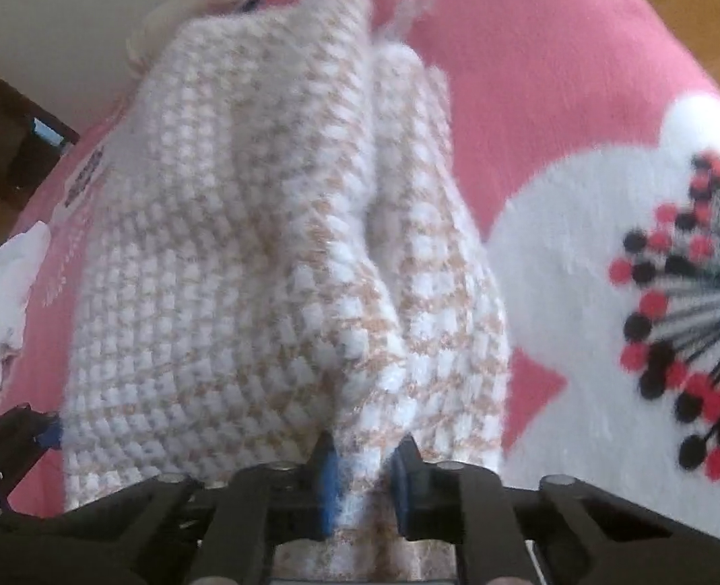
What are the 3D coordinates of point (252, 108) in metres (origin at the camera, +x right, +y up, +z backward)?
(-0.041, 0.072, -0.182)

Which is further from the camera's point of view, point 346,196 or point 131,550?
point 346,196

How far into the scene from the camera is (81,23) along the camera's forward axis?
1559 mm

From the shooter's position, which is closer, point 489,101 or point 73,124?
point 489,101

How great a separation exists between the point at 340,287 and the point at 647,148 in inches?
5.83

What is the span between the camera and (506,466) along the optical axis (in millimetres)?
155

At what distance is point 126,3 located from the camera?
4.950 ft

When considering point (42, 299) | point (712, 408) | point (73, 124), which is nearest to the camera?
point (712, 408)

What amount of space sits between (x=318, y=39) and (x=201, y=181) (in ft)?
0.231

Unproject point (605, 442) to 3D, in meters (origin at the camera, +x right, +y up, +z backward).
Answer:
(0.078, -0.047, -0.142)

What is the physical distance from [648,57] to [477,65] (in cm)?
10.0

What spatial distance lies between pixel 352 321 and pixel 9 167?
294.4cm

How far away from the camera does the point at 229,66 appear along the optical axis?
196mm

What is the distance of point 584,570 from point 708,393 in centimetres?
10.6

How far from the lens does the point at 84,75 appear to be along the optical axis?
5.862 feet

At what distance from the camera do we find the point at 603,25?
0.754 feet

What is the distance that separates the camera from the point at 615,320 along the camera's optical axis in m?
0.160

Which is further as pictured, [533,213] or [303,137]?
[533,213]

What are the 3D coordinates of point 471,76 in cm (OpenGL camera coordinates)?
(6.4, 12.5, -26.7)

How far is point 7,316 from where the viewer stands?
2.049 ft

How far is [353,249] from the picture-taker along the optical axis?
0.475ft

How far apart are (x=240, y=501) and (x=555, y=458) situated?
11.1 centimetres

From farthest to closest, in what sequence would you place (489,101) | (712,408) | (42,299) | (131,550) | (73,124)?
(73,124) → (42,299) → (489,101) → (712,408) → (131,550)
